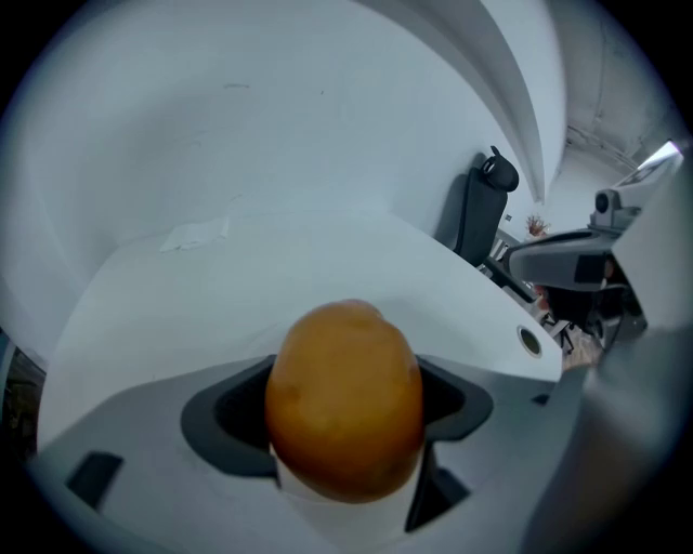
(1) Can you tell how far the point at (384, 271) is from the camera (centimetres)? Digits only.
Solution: 26.7
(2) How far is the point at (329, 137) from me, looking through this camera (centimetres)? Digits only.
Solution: 31.5
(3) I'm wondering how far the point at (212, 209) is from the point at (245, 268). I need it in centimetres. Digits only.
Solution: 22.2
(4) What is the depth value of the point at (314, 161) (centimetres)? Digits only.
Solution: 33.8
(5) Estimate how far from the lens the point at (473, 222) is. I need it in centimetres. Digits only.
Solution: 65.1
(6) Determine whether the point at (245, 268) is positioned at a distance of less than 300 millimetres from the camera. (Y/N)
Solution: Y
